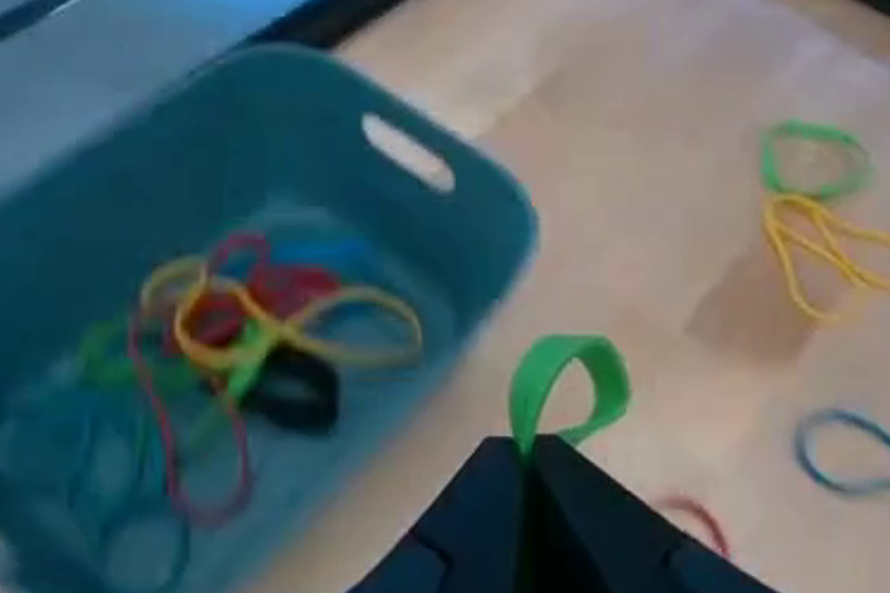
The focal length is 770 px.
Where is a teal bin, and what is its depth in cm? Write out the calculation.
Location: (20, 449)
Edge pixels: (50, 166), (348, 479)
Span in the image = √((348 - 50)² + (479 - 166)²) = 432 px
Physical span ≈ 14.7 cm
Depth = focal length × physical span / span in the image = 770 × 14.7 / 432 = 26.2 cm
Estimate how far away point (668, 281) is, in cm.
36.5
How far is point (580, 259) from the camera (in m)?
0.37
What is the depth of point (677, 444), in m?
0.32
